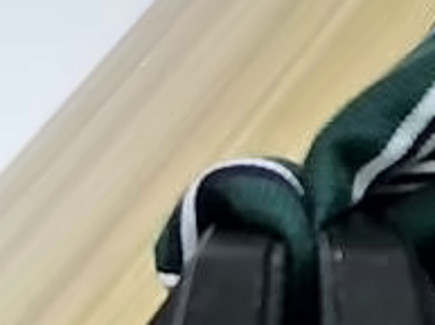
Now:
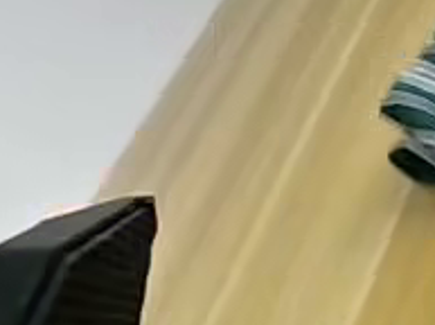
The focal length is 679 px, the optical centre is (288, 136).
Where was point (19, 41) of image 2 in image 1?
out of view
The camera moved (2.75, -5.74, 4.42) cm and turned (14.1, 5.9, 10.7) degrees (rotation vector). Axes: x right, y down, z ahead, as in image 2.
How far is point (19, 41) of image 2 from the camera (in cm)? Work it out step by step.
Match in image 1: out of view, so can't triangulate
Depth by eye ≈ 65.7 cm
